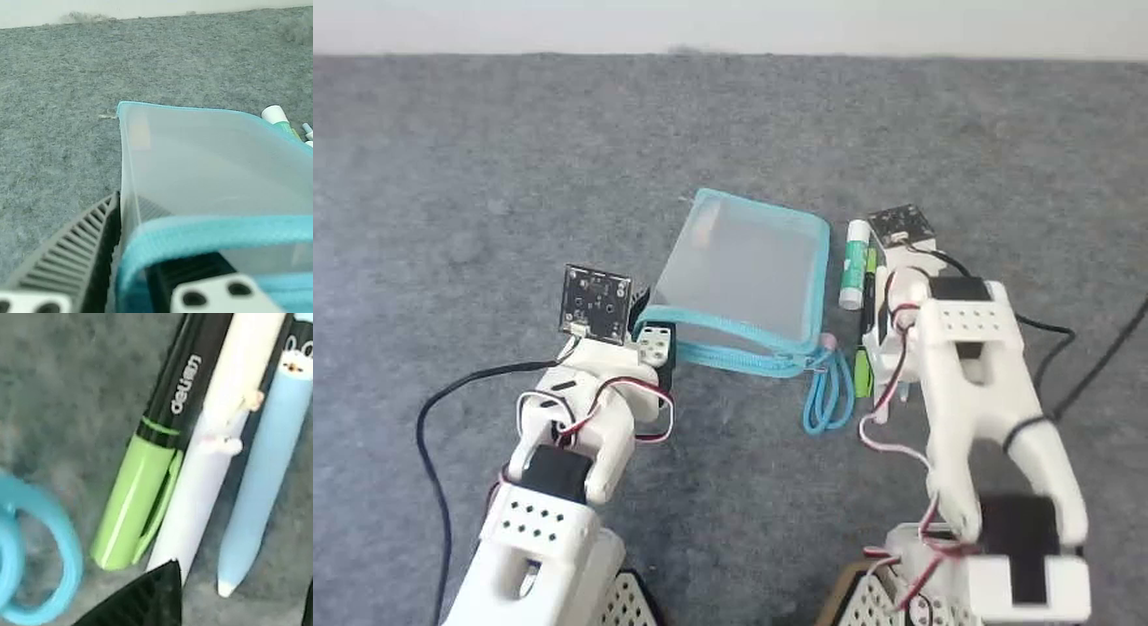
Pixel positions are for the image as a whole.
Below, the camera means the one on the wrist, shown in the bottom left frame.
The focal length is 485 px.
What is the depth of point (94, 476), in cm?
14.0
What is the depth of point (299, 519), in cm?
14.4
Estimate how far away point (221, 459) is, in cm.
13.1
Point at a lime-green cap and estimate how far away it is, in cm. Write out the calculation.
Position in the image: (131, 497)
Edges: (111, 498), (162, 517)
Span in the image = sqrt((162 - 111)^2 + (517 - 498)^2) = 54 px
Actual span: about 1.5 cm
Distance from the camera = focal length * actual span / span in the image = 485 * 1.5 / 54 = 13.5 cm
